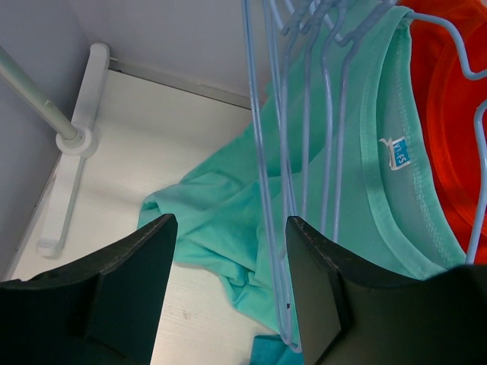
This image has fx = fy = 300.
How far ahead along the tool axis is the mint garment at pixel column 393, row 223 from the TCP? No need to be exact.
Along the tool axis, the mint garment at pixel column 393, row 223 sits beyond the tool tip by 41 millimeters.
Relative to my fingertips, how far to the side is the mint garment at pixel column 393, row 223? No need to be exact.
The lateral shift required before the jaws line up with the mint garment at pixel column 393, row 223 is 122 millimeters right.
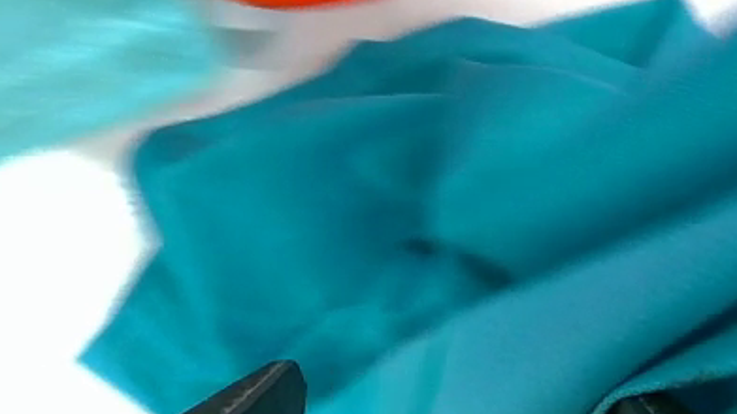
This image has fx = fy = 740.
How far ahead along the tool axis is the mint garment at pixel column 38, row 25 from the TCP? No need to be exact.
Along the tool axis, the mint garment at pixel column 38, row 25 sits beyond the tool tip by 23 millimeters.
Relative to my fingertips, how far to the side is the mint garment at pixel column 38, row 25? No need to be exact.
The lateral shift required before the jaws line up with the mint garment at pixel column 38, row 25 is 63 millimeters left.
